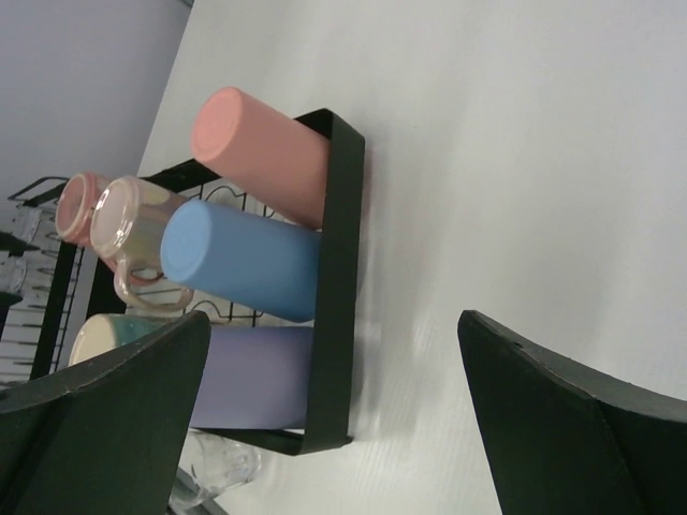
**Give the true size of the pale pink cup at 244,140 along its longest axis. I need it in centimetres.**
Around 11 centimeters long.

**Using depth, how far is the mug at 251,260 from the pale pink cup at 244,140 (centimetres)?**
Approximately 9 centimeters.

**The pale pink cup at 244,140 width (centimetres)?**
Looks like 7 centimeters.

